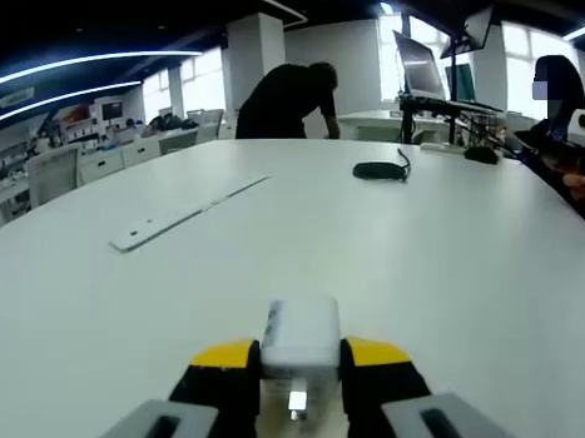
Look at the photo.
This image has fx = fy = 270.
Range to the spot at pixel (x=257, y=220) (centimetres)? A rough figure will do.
31

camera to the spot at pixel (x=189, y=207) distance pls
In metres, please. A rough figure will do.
0.37

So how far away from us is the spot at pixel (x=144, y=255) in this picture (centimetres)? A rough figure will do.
25

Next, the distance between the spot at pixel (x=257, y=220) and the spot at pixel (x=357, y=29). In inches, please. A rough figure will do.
202

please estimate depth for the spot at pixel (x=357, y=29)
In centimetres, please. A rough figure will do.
385

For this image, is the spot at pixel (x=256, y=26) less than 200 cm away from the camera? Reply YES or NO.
NO

